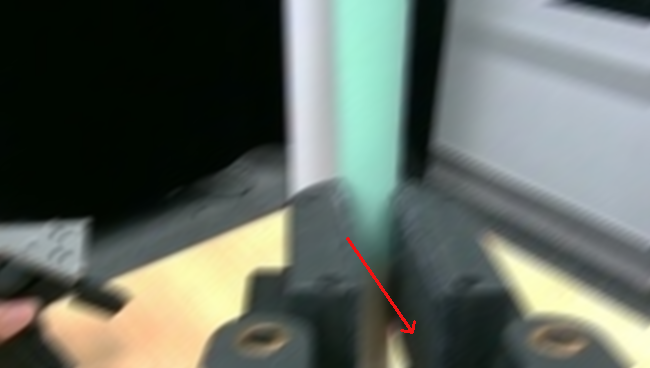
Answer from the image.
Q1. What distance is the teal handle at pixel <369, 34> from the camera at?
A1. 0.09 meters

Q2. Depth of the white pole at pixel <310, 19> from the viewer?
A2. 0.18 meters

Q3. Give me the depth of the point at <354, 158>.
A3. 0.10 meters

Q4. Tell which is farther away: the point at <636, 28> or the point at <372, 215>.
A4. The point at <636, 28>

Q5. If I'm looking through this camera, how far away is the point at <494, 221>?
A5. 1.88 meters

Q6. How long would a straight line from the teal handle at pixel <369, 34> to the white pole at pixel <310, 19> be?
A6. 0.09 meters

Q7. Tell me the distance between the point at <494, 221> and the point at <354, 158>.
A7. 1.85 meters

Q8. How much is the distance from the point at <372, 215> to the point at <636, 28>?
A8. 1.59 meters

